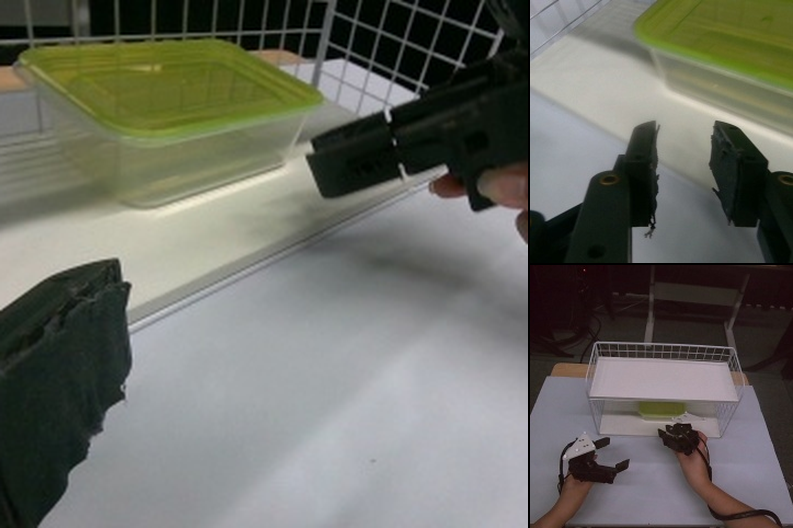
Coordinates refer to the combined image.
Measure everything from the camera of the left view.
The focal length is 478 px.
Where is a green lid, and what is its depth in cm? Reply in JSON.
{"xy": [168, 84], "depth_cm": 32.4}
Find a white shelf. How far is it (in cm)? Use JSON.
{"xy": [212, 236], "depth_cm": 24.9}
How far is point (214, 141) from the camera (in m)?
0.256
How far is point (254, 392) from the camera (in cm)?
19.8
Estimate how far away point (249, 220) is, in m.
0.268
